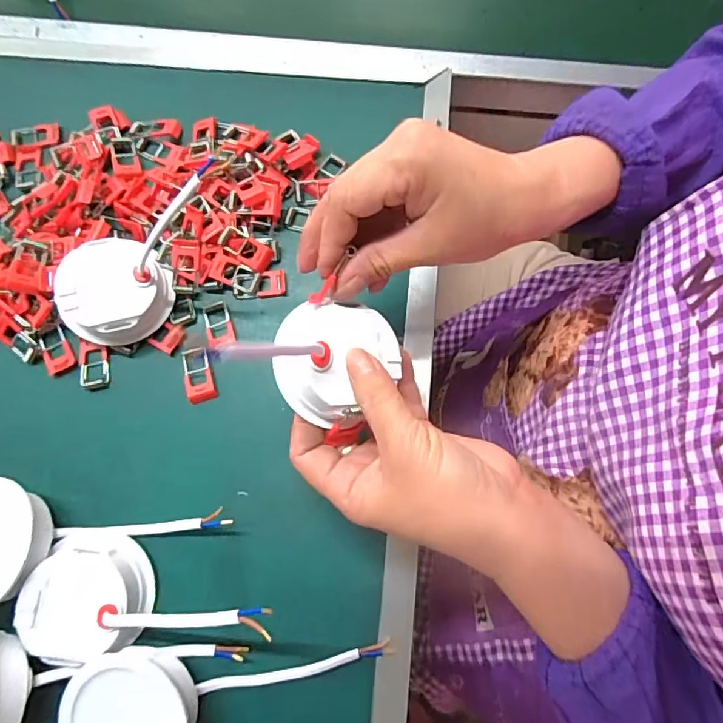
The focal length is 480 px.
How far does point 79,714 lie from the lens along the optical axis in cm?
26.7

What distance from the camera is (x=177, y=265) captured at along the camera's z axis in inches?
13.34

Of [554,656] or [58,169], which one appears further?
[58,169]

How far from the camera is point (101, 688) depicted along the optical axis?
0.270 meters

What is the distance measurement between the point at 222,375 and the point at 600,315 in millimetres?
258

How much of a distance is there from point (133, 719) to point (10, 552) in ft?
0.368

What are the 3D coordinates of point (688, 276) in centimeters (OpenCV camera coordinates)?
(15.3, -4.1, 21.6)

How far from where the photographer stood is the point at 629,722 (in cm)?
20.4

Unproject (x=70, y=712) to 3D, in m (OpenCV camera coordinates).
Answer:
(-0.149, 0.180, 0.268)

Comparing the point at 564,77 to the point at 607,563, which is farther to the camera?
the point at 564,77

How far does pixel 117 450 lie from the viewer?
324mm

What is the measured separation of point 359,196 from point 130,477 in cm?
23.4

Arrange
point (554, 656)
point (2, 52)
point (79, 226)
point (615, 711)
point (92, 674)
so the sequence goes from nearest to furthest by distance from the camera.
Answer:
point (615, 711) → point (554, 656) → point (92, 674) → point (79, 226) → point (2, 52)

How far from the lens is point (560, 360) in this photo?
0.323 metres

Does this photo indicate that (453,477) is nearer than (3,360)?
Yes

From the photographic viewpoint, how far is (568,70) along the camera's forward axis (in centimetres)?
37.3

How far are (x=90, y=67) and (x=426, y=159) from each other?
1.140 ft

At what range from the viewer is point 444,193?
0.689ft

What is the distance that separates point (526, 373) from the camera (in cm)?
36.6

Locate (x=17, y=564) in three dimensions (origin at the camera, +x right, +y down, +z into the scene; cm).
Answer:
(-19.0, 11.1, 28.4)

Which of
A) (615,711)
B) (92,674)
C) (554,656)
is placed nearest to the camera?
(615,711)

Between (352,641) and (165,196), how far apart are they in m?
0.314

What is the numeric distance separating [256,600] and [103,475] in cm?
12.6
